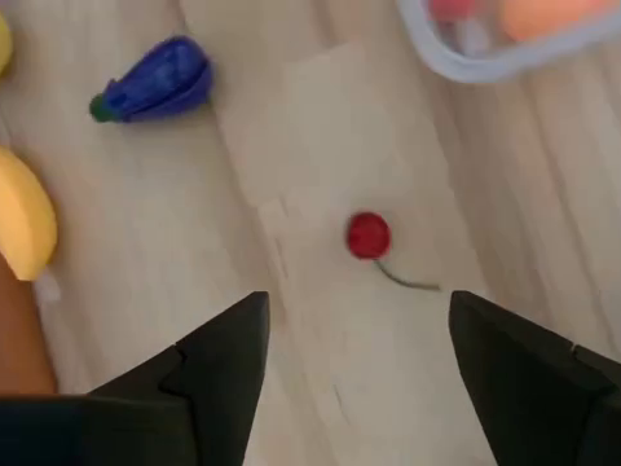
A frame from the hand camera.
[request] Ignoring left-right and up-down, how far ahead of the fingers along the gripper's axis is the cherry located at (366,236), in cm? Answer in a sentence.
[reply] Moving straight along its axis, the tool tip reaches the level of the cherry located at (366,236) after 11.4 cm.
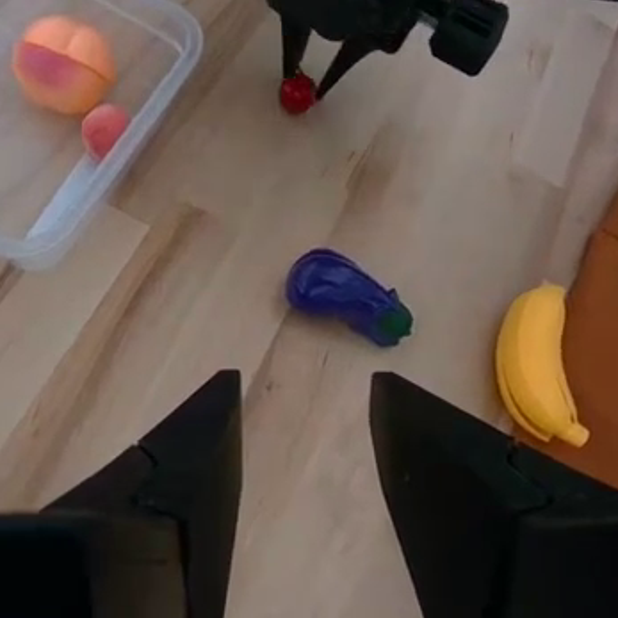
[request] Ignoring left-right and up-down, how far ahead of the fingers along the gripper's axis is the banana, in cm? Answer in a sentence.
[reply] Moving straight along its axis, the tool tip reaches the level of the banana after 19.3 cm.
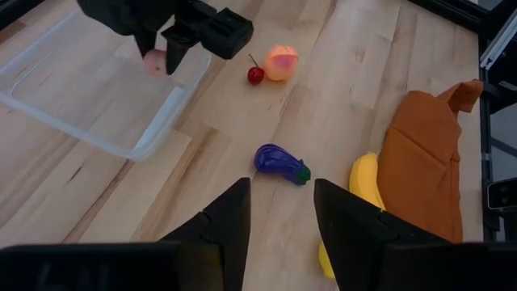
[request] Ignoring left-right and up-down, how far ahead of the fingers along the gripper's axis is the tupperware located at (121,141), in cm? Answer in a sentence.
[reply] Moving straight along its axis, the tool tip reaches the level of the tupperware located at (121,141) after 20.0 cm.
